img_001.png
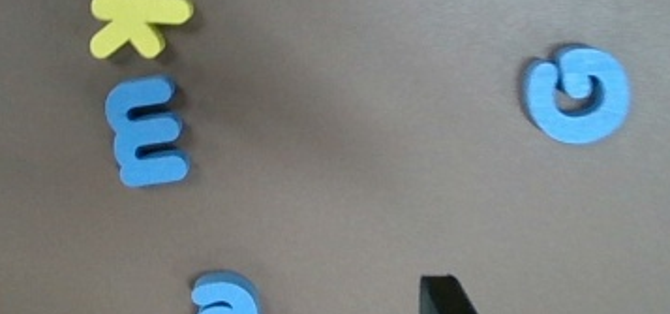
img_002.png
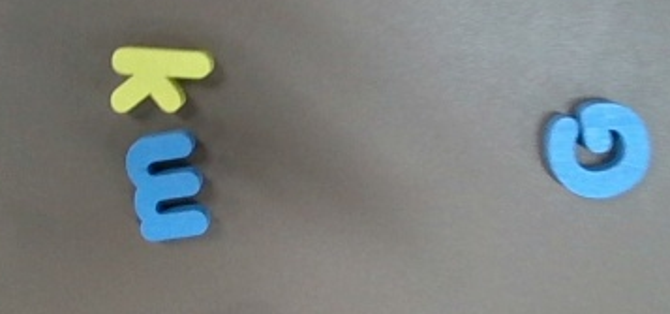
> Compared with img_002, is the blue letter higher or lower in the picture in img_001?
higher
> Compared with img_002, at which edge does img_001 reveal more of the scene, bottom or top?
bottom
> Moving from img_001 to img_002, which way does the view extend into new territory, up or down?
up
